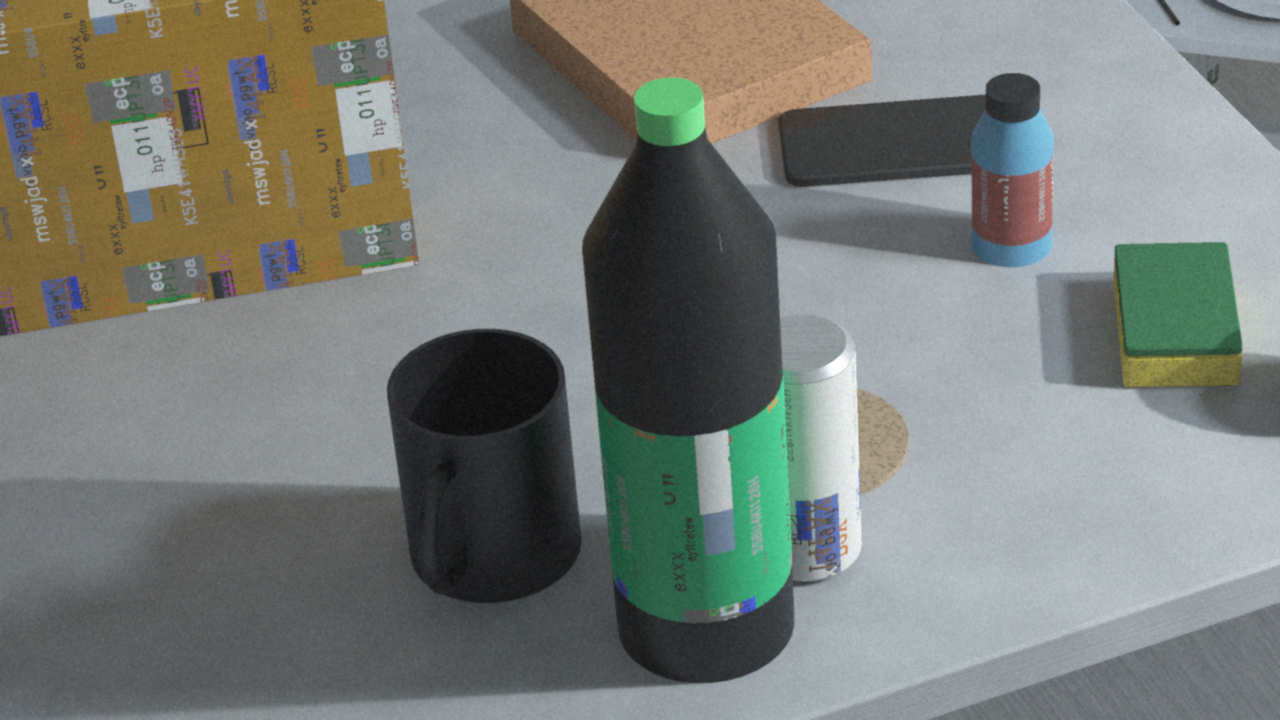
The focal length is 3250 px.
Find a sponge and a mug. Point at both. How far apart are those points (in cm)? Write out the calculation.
Sponge: at (1177, 315), depth: about 173.5 cm
Mug: at (486, 486), depth: about 158.5 cm
Offset across the image: about 37.1 cm
Depth offset = 173.5 - 158.5 = 15.0 cm
Distance = sqrt(offset across the image^2 + depth offset^2) = sqrt(37.1^2 + 15.0^2) = 40.0 cm
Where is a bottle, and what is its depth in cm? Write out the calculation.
Location: (690, 402)
Opposite edges: (594, 385), (782, 375)
Span in pixels = sqrt((782 - 594)^2 + (385 - 375)^2) = 188 px
Actual span: about 8.6 cm
Distance = focal length * actual span / span in pixels = 3250 * 8.6 / 188 = 148.7 cm
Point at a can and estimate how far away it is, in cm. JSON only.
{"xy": [821, 445], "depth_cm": 157.1}
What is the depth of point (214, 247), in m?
1.827
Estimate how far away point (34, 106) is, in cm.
174.9
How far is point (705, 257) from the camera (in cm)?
143.1
